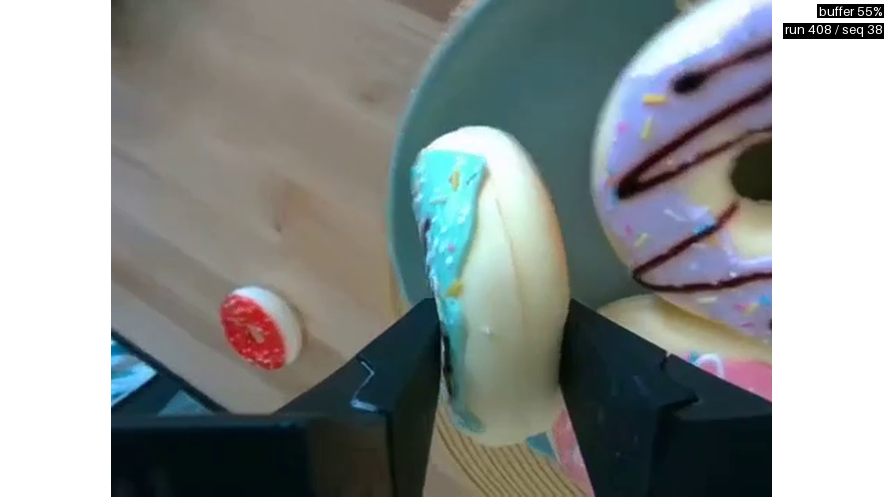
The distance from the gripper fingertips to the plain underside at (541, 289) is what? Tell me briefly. 2.3 cm.
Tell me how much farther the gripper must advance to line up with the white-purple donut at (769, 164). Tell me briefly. Still 1.1 cm.
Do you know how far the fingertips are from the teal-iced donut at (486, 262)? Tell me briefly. About 2.7 cm from the teal-iced donut at (486, 262).
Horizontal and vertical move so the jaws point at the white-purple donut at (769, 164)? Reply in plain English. 6.3 cm to the right and 3.7 cm up in the gripper frame.
